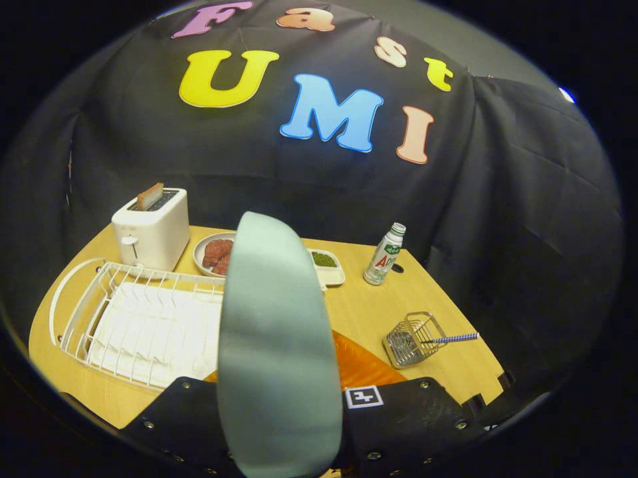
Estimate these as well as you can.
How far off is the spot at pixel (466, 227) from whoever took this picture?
86.7 cm

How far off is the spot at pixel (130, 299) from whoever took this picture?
28.5 cm

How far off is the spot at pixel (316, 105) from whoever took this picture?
62.5 cm

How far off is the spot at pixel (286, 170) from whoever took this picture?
71.2 cm

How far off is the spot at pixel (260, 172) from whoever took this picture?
68.7 cm

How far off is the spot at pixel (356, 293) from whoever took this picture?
52.2 cm

